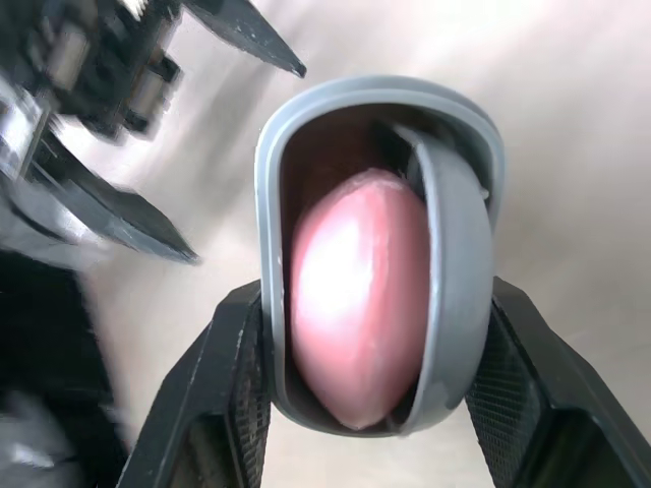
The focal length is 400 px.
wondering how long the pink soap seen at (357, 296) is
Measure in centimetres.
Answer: ~4.0 centimetres
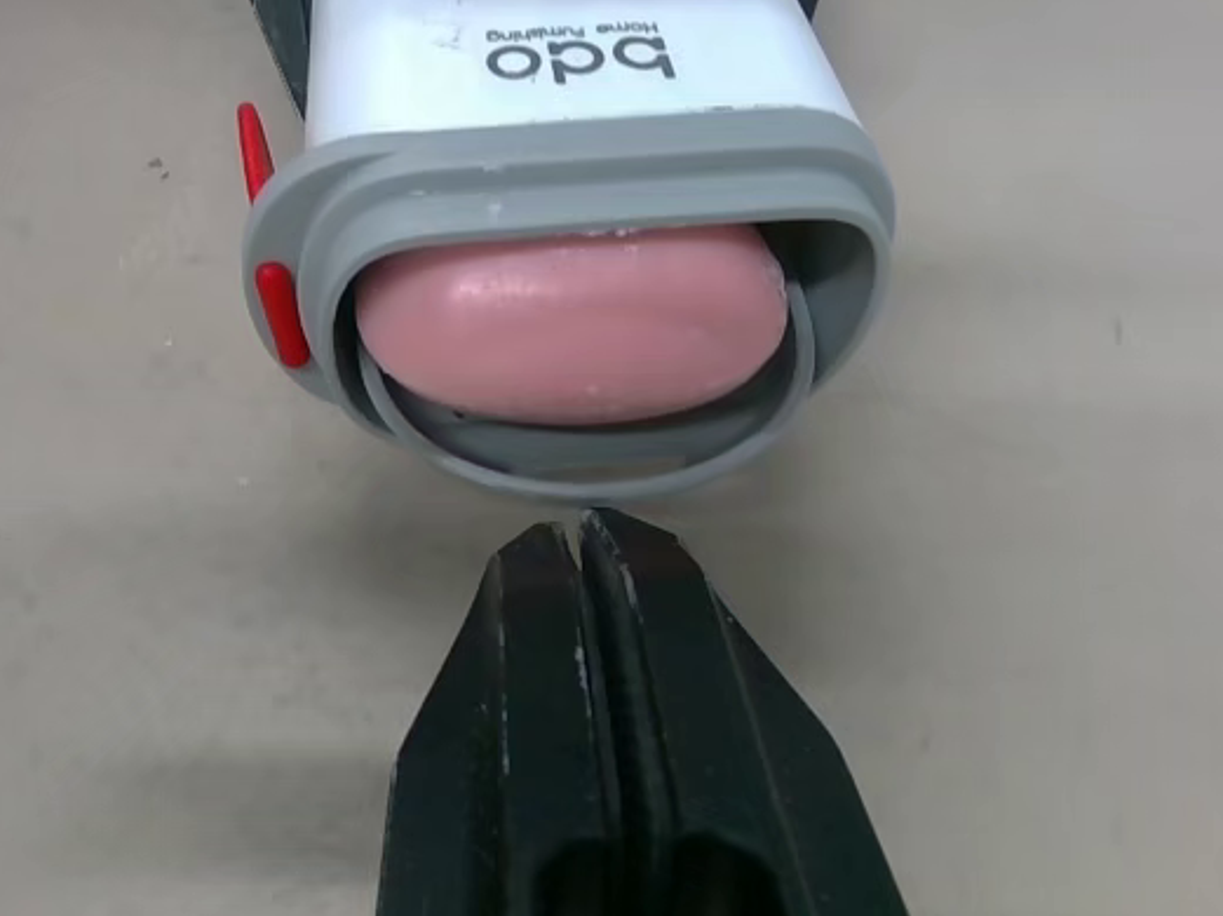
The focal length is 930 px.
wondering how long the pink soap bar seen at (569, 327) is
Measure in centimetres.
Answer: ~4.5 centimetres
